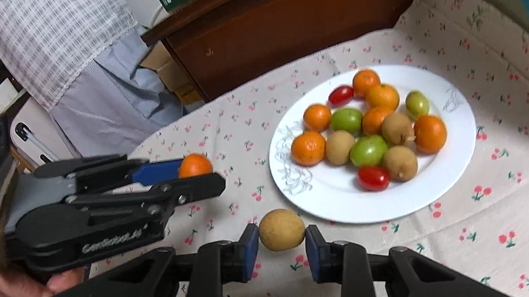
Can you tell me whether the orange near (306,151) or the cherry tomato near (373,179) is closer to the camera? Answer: cherry tomato
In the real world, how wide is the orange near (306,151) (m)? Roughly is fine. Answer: 0.03
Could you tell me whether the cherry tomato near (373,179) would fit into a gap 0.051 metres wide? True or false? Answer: True.
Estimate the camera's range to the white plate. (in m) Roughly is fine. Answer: 0.23
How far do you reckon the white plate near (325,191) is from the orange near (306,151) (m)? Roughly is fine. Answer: 0.04
